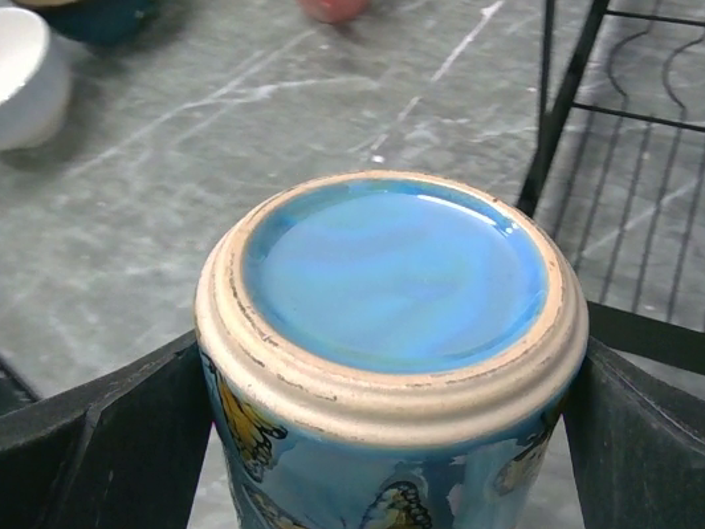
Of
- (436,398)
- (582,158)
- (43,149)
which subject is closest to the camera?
(436,398)

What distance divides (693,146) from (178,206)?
0.35 metres

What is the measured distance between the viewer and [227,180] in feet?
1.40

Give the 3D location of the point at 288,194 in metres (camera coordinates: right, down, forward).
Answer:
(-0.015, -0.016, 0.137)

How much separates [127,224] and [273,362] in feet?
1.19

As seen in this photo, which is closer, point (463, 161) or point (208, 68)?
point (463, 161)

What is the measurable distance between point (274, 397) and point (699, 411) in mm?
68

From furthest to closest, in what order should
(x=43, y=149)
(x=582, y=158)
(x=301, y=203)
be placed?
1. (x=43, y=149)
2. (x=582, y=158)
3. (x=301, y=203)

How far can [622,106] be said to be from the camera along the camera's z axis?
1.232 ft

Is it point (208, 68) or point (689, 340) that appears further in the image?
point (208, 68)

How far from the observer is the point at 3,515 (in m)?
0.07

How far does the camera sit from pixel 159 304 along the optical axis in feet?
1.28

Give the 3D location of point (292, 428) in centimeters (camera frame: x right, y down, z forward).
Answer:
(-1.0, 2.7, 9.7)

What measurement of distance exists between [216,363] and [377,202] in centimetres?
5.5

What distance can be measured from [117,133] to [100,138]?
0.01m

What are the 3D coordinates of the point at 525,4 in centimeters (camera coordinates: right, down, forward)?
(13.7, -20.5, 44.2)

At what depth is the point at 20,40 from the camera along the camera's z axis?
469 millimetres

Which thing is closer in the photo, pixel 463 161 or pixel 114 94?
pixel 463 161

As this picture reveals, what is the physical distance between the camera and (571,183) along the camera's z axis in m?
0.36

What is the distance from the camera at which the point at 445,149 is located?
0.40 m

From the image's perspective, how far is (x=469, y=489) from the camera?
0.338 ft

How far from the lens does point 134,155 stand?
46.1 cm

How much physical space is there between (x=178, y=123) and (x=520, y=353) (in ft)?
1.38
